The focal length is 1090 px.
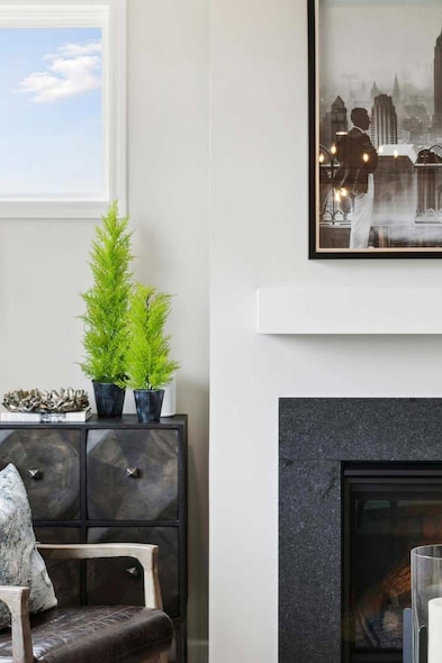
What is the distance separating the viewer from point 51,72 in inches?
162

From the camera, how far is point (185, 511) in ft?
11.9

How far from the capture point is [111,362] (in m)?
3.79

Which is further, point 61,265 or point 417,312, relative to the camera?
point 61,265

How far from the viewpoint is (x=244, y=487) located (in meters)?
3.59

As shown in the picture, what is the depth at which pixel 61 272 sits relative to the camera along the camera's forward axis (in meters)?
4.08

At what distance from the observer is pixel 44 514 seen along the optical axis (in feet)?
11.9

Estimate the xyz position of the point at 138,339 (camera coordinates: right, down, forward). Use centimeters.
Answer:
(-28, 3, 369)

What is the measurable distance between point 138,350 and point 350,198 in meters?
0.87

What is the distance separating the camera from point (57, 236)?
4.08 metres

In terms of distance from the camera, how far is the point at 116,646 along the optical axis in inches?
112

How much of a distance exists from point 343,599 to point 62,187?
182cm

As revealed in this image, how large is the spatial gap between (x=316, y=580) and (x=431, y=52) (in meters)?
1.75

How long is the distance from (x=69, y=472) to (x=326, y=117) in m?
1.44

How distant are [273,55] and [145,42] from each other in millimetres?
684

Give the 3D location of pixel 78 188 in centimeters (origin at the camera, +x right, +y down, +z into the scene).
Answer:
(-54, -54, 411)

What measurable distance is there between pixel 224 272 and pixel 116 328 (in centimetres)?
49

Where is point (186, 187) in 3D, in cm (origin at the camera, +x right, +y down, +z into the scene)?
(-13, -54, 406)

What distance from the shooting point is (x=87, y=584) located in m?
3.62
